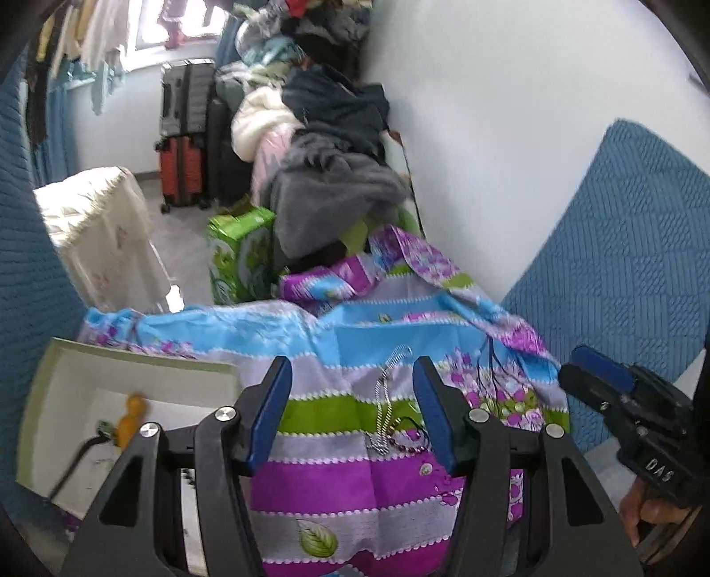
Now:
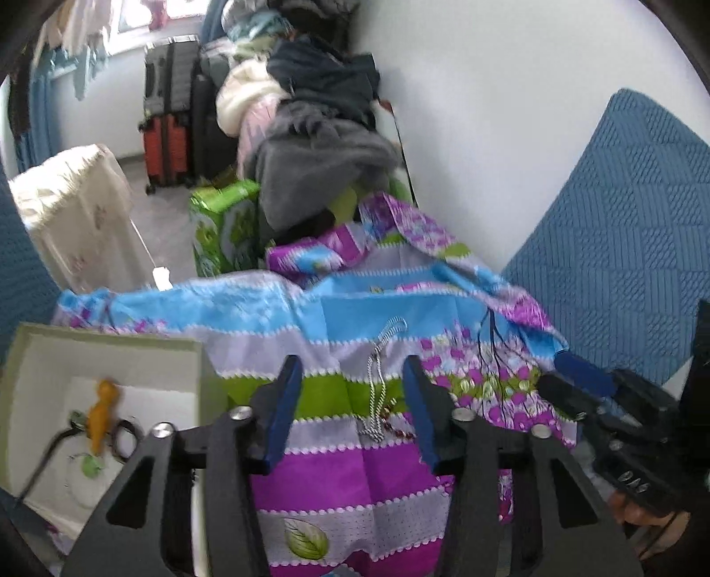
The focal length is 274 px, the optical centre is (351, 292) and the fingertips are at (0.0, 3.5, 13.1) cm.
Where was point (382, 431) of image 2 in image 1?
[387, 445]
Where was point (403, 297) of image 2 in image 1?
[409, 326]
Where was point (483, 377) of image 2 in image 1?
[480, 399]
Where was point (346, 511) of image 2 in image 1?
[354, 514]
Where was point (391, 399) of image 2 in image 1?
[396, 418]
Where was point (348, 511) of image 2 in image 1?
[356, 514]
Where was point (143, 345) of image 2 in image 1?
[170, 364]
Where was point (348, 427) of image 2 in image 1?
[357, 441]
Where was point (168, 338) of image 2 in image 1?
[195, 359]
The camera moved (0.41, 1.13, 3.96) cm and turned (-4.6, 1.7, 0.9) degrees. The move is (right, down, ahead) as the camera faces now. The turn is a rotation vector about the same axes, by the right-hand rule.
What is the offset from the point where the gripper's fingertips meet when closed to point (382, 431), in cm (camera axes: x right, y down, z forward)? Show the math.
Match in image 1: (387, 445)
Lens distortion: too large to triangulate
Estimated depth ~ 25.9 cm
Right of the camera ~ 3.2 cm
Down from the camera ~ 14.5 cm
From the fingertips = (right, down, depth) - fingertips = (3.2, 14.5, 25.9) - (0.0, 3.5, 13.1) = (3.2, 11.0, 12.8) cm
Between the fingers? no
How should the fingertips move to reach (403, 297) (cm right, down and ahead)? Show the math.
Match in image 1: (409, 326)
Lens distortion: small
With the camera's turn undone = (409, 326) rotated by (4.6, -1.7, -0.9) degrees = (401, 303)
Disparity in y = 303 - 297 = 6 px, too small to triangulate
Estimated depth ~ 37.6 cm
Right of the camera = (x - centre x) * depth / focal length = (403 - 351) * 37.6 / 274 = 7.1 cm
Down from the camera = (y - centre y) * depth / focal length = (297 - 292) * 37.6 / 274 = 0.7 cm
From the fingertips = (right, down, depth) - fingertips = (7.1, 0.7, 37.6) - (0.0, 3.5, 13.1) = (7.1, -2.8, 24.5) cm
Between the fingers? no
